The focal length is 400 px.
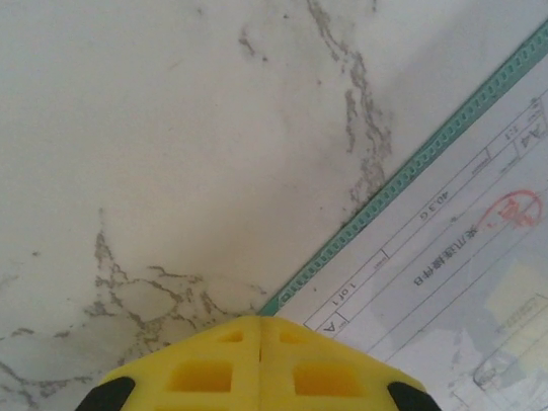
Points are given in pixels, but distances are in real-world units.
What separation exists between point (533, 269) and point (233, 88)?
120 millimetres

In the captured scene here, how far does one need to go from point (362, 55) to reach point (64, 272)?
0.066 metres

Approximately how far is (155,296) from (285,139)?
0.040 meters

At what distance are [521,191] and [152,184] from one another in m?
0.098

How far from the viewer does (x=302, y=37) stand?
6.7cm

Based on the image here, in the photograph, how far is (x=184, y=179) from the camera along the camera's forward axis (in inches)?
2.75

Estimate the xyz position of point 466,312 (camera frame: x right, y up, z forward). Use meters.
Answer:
(0.061, -0.034, 0.126)

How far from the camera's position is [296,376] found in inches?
2.72

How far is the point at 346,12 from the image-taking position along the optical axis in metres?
0.068

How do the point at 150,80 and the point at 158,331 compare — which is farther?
the point at 158,331

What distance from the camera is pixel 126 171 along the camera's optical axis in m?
0.065

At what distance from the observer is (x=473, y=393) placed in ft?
0.494

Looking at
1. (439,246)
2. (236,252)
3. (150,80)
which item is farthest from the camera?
(439,246)

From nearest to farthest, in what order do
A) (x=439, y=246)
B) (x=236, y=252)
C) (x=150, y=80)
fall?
1. (x=150, y=80)
2. (x=236, y=252)
3. (x=439, y=246)

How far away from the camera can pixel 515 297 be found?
0.135 meters

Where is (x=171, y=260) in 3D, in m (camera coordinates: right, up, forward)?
(-0.020, -0.011, 0.076)

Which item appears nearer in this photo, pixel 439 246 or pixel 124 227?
pixel 124 227

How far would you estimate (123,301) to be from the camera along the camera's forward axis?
0.076 m

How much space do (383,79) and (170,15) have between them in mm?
41

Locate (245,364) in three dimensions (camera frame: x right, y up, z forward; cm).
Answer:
(-0.5, -2.8, 6.8)

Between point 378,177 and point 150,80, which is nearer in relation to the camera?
point 150,80

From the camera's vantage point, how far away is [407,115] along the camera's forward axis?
0.273 feet
